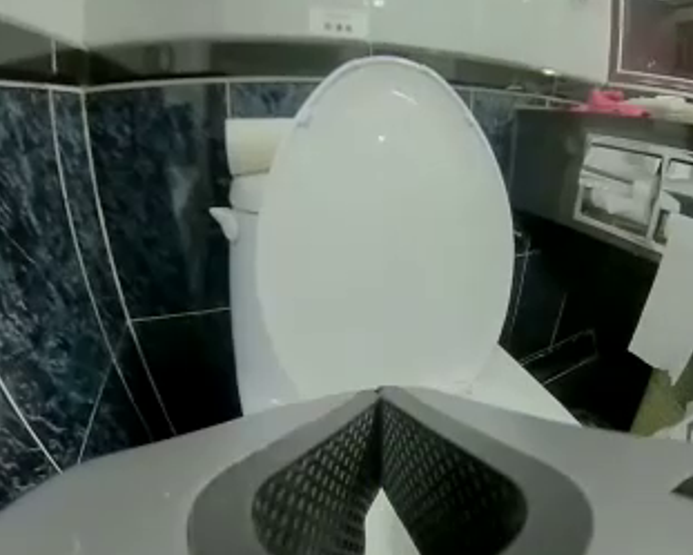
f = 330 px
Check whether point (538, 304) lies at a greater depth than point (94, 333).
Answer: yes
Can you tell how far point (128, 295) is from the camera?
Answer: Approximately 56.3 centimetres.
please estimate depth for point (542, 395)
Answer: Roughly 45.8 centimetres.
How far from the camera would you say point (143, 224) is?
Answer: It's 51.7 centimetres away.
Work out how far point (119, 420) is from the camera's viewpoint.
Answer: Roughly 46.9 centimetres from the viewpoint.
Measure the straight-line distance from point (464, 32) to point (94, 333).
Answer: I get 81.0 centimetres.
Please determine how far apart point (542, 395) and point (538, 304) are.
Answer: Roughly 55.8 centimetres.
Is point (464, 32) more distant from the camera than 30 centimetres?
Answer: yes
